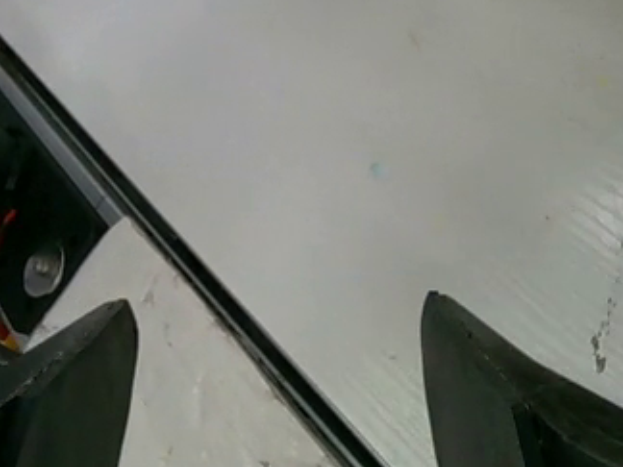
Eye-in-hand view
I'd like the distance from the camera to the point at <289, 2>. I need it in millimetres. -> roughly 347 mm
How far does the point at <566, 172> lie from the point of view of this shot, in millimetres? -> roughly 247 mm
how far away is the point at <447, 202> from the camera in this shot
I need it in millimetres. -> roughly 269 mm
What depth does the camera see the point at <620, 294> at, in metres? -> roughly 0.225 m
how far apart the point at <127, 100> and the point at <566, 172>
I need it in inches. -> roughly 9.2 in
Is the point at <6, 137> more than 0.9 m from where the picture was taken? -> no
